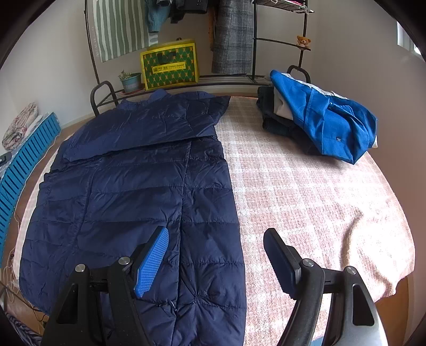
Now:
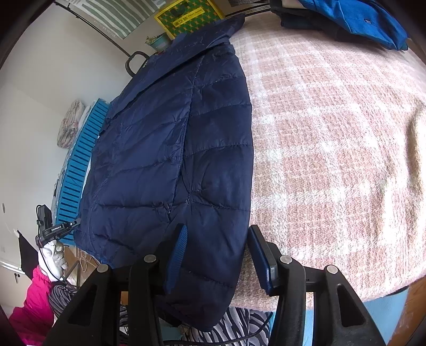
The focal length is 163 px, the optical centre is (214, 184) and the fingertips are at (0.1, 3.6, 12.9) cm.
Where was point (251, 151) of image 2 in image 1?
[244, 268]
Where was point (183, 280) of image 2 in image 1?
out of view
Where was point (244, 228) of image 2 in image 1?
[244, 318]
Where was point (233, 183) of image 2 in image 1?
[235, 292]
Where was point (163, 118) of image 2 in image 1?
[153, 211]
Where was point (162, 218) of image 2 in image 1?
[169, 314]
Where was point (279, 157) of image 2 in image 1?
[259, 269]
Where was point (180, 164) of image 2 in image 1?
[179, 269]
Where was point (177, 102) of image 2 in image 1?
[168, 198]
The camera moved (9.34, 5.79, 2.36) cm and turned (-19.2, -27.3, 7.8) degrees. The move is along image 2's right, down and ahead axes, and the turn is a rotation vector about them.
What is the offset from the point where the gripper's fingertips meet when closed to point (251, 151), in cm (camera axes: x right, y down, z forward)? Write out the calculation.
Match in image 1: (244, 268)
Lens distortion: significant, but it mostly cancels in the depth
Without the rotation = (244, 268) rotated by (19.2, 27.3, -7.8) degrees = (340, 207)
Disparity in x = 340 - 251 = 89 px
Pixels from centre = 340 - 214 = 126 px
Depth = (focal length * move right - pixels from centre * move ahead) / disparity = (163 * 9.34 - 126 * 2.36) / 89 = (1522.42 - 297.36) / 89 = 1225.06 / 89 = 13.8 cm
Right of the camera = (x - centre x) * depth / focal length = (251 - 214) * 13.8 / 163 = 3.1 cm
Down from the camera = (y - centre y) * depth / focal length = (151 - 184) * 13.8 / 163 = -2.8 cm
From the fingertips = (right, down, depth) - fingertips = (3.1, -2.8, 13.8) - (0.1, 3.6, 12.9) = (3.0, -6.4, 0.9) cm
Between the fingers? no
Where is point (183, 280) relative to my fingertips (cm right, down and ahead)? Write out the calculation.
Match in image 1: out of view, so can't triangulate
Estimated depth ≈ 11.4 cm
Right of the camera ≈ -2.5 cm
Down from the camera ≈ 7.8 cm
From the fingertips = (right, down, depth) - fingertips = (-2.5, 7.8, 11.4) - (0.1, 3.6, 12.9) = (-2.6, 4.2, -1.5) cm
Between the fingers? no
